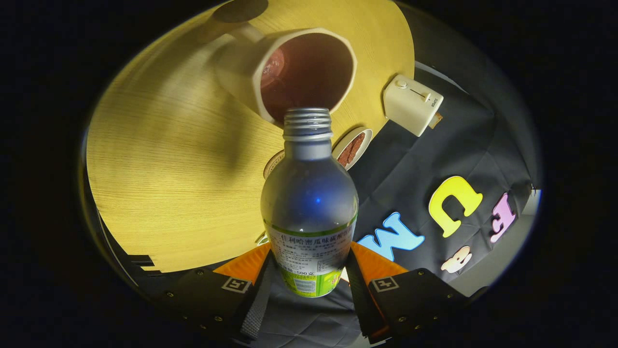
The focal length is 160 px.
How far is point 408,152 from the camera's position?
66.6cm

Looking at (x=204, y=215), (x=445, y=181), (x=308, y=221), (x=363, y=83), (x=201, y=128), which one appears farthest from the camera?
(x=445, y=181)

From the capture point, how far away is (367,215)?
2.473 ft

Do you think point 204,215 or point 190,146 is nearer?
point 190,146

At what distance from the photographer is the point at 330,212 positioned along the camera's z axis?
0.083 metres

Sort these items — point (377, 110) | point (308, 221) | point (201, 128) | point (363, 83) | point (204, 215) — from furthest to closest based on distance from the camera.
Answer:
point (377, 110) > point (363, 83) > point (204, 215) > point (201, 128) > point (308, 221)

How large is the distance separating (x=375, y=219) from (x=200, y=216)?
74.2 centimetres

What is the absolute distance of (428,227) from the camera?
2.057 feet

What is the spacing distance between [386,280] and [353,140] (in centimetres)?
48.8

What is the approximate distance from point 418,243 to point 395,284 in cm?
84.3

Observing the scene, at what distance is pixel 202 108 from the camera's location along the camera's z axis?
0.488 feet

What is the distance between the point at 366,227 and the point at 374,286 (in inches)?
29.89

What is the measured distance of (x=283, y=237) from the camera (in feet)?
0.292

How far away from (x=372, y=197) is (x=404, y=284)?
724mm

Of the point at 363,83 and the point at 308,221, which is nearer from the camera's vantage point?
the point at 308,221

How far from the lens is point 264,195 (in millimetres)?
94

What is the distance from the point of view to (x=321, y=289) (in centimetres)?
11.8

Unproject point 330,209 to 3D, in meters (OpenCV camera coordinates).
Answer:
(0.009, 0.018, 0.083)

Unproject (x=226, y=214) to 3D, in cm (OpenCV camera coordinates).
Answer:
(-20.4, 9.1, 32.6)

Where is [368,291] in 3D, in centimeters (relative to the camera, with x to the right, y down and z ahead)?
(3.2, 7.4, 6.6)

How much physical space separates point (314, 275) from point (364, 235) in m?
0.751

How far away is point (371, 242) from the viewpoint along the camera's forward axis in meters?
0.744

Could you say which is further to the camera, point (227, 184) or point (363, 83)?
point (363, 83)
